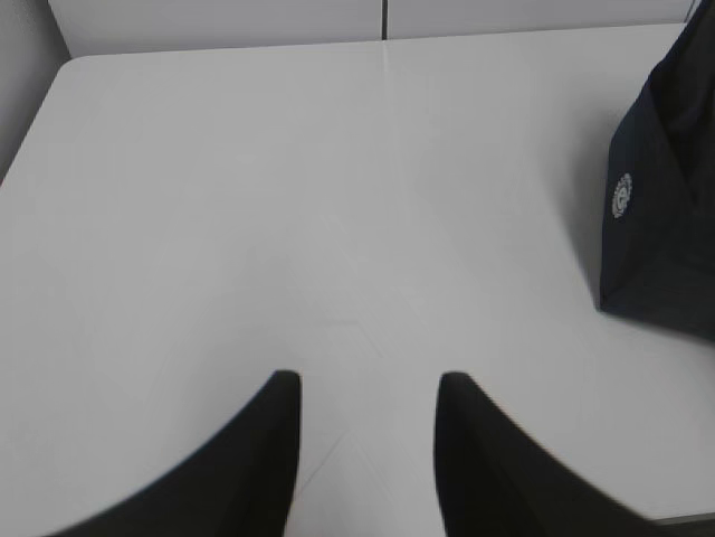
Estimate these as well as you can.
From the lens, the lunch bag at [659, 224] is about 35.6 cm away.
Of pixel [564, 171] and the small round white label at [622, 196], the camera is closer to the small round white label at [622, 196].
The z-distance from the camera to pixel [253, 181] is 51.9 cm.
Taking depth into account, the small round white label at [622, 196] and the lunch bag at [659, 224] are 6.7 cm apart.
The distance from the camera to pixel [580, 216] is 48.7 cm.
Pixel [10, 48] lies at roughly 59.7 cm from the camera.
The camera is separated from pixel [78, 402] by 37.0 cm.
